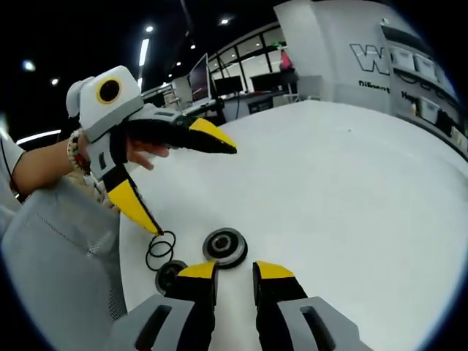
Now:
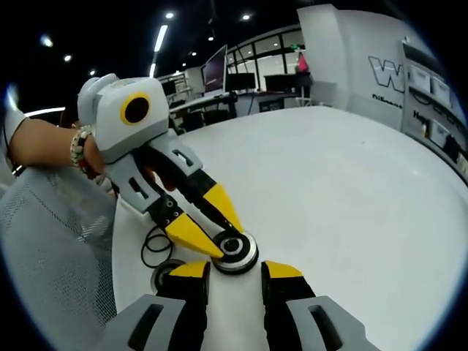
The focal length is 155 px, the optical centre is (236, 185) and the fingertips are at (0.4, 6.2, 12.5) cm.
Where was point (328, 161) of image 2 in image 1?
[316, 155]
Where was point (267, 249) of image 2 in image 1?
[259, 249]
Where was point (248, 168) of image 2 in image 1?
[238, 171]
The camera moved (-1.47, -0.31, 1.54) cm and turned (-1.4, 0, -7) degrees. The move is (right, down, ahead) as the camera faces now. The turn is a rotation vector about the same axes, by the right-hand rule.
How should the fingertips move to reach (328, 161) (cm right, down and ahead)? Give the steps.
Same point in image 1: (316, 155)
Lens distortion: too large to triangulate
Depth by eye: about 25.2 cm
Right of the camera: about 17.5 cm
Down from the camera: about -4.4 cm
From the fingertips = (right, down, depth) - fingertips = (17.5, -4.4, 25.2) - (0.4, 6.2, 12.5) = (17.1, -10.6, 12.7) cm
If I closed now, would that point be between the fingertips? no
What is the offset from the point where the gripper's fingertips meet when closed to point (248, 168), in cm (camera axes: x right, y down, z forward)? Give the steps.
Same point in image 1: (238, 171)
Lens distortion: small
With the camera's turn undone = (238, 171) rotated by (1.4, 0, 7) degrees = (240, 168)
Disparity in x = 240 - 248 = -8 px, too small to triangulate
Depth by eye: about 26.3 cm
Right of the camera: about 2.2 cm
Down from the camera: about -2.9 cm
From the fingertips = (right, down, depth) - fingertips = (2.2, -2.9, 26.3) - (0.4, 6.2, 12.5) = (1.8, -9.1, 13.8) cm
If I closed now, would that point be between the fingertips? no
